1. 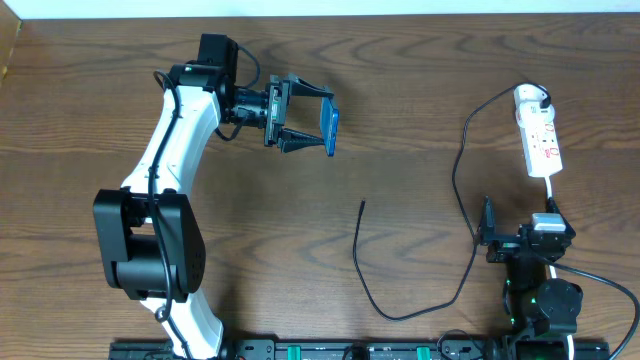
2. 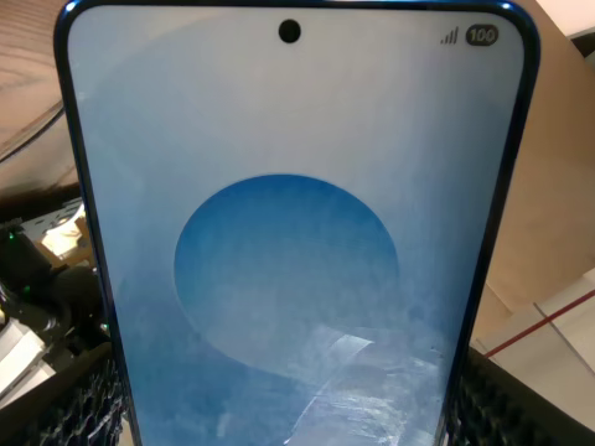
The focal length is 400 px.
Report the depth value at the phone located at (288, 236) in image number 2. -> 7.5 centimeters
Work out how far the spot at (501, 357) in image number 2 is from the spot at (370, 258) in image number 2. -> 312.0 centimeters
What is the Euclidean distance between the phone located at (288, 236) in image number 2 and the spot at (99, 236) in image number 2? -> 3.6 centimeters
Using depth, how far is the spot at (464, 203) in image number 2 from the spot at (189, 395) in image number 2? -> 7.1 centimeters
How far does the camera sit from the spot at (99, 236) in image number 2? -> 7.6 centimeters
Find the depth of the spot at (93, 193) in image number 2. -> 7.3 centimeters
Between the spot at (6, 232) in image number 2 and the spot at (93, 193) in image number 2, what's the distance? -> 48.8 centimeters
